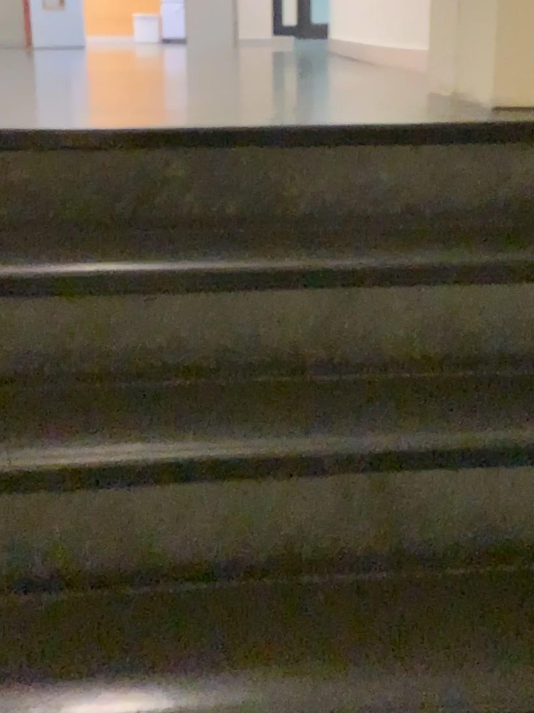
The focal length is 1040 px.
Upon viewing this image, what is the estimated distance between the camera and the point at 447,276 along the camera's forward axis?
1.48m

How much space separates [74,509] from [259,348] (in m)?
0.37

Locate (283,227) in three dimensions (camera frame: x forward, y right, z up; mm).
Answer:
(1643, 26, 205)

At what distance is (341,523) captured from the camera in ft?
4.14

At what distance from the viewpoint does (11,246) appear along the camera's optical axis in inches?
63.8

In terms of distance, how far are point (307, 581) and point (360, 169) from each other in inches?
28.8

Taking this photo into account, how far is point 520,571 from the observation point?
1.28 meters

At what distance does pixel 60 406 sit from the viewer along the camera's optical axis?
1.43m

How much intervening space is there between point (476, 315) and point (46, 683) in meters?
0.76

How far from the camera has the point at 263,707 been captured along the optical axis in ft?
3.44

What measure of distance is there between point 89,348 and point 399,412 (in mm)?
435

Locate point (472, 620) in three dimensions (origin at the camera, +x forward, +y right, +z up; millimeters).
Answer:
(1213, 237, -304)

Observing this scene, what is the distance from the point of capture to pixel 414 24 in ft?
12.6

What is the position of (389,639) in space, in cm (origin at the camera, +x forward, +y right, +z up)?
(118, 14, -32)

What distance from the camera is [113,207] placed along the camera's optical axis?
1.65 m

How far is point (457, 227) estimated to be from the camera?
5.50 feet
